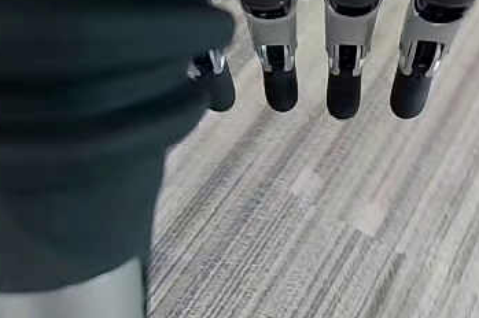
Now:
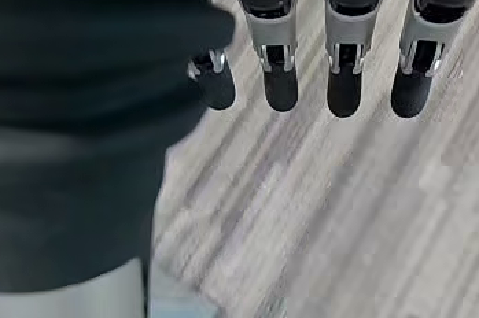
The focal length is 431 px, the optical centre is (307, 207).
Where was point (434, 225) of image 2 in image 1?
[301, 228]
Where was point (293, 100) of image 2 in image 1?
on the gripper
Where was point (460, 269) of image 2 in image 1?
[322, 270]
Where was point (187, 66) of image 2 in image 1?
on the gripper
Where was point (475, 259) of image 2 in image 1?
[336, 262]
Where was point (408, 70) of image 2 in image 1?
on the gripper
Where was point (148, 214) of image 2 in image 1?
on the gripper
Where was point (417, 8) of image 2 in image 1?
on the gripper
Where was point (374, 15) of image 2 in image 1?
on the gripper
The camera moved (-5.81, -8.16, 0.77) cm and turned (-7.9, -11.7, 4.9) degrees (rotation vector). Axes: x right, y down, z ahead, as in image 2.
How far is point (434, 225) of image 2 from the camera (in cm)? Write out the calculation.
Match in image 1: (301, 228)
Lens distortion: small
Corrected for the turn = (301, 228) rotated by (7.9, 11.7, -4.9) degrees = (389, 165)
Shift in y = 165 - 225 = -60 px
Pixels from centre = 165 - 207 = -42 px
Depth = (focal length * move down - pixels from centre * move ahead) / shift = (431 * (-8.16) - (-42) * 0.77) / (-60) = (-3516.96 - (-32.34)) / (-60) = -3484.62 / (-60) = 58.1 cm
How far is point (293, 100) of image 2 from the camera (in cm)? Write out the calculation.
Match in image 1: it moves with the camera, so can't triangulate
Depth ≈ 19.8 cm
